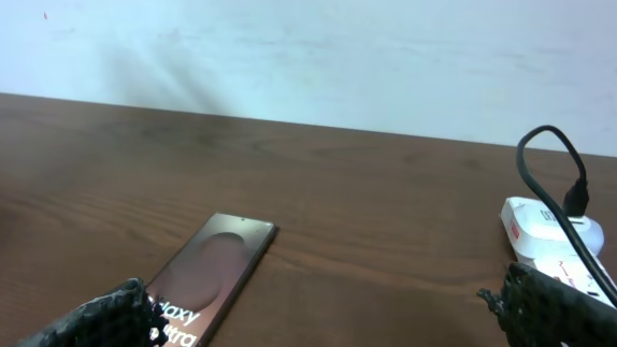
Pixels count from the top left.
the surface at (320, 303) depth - 29.6 cm.
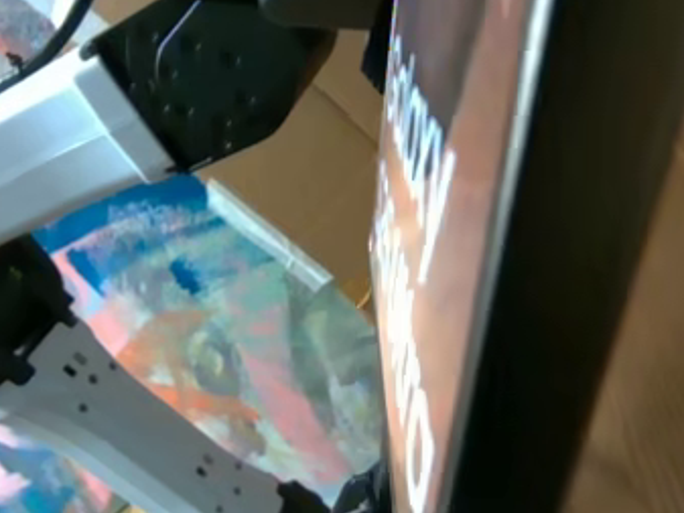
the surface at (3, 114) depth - 27.4 cm.
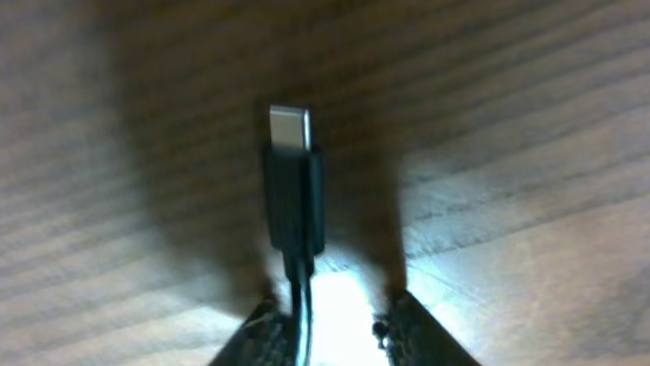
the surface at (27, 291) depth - 8.7 cm.
